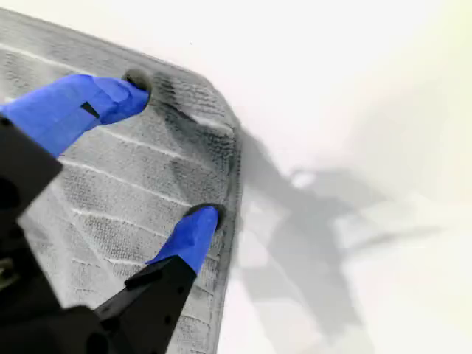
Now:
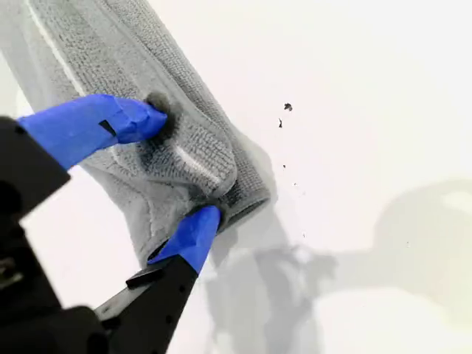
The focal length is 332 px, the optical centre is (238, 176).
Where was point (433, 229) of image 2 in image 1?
out of view
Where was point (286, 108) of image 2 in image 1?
hidden
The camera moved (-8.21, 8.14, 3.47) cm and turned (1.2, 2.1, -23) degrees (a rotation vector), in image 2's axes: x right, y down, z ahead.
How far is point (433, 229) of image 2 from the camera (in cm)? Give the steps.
Same point in image 1: out of view, so can't triangulate
Estimated depth ≈ 13.3 cm
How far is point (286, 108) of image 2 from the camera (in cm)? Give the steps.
Same point in image 1: hidden, so can't triangulate
Estimated depth ≈ 15.6 cm
